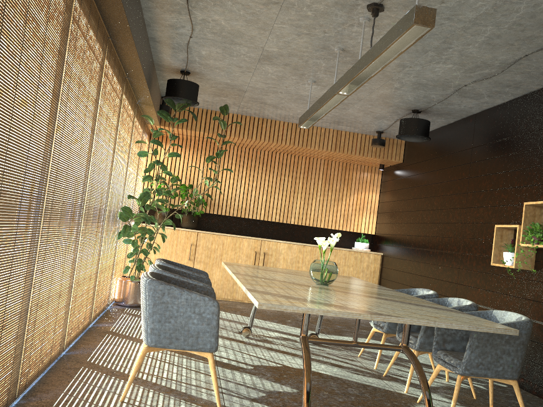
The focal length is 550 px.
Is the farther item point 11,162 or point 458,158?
point 458,158

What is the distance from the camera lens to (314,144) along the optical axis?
10.4 metres

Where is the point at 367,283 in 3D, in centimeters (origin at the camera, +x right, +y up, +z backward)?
(114, -96, -659)

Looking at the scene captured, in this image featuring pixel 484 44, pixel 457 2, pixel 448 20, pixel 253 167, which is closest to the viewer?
pixel 457 2

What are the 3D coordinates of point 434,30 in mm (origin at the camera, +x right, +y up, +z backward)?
(1559, 1653, -5286)

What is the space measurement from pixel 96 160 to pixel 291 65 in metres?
2.73

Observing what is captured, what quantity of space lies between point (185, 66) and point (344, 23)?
289cm

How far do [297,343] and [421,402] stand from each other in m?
2.37

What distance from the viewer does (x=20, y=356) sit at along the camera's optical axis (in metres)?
3.74

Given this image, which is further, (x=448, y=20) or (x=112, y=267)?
(x=112, y=267)

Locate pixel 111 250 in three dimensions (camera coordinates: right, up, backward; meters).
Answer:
(-2.20, -0.65, -7.62)

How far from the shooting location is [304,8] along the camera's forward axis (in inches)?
203

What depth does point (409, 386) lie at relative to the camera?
18.4 ft

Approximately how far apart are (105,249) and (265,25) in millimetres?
3436

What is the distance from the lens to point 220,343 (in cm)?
657

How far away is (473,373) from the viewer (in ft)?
14.8

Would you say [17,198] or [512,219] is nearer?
[17,198]

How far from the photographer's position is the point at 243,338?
7043 mm

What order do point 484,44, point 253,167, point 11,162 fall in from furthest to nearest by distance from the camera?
point 253,167 → point 484,44 → point 11,162

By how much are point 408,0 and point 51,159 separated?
3.18 metres

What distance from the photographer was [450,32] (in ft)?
17.3

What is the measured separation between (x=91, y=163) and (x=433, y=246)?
5654 mm

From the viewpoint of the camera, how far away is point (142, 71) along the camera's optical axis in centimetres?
646
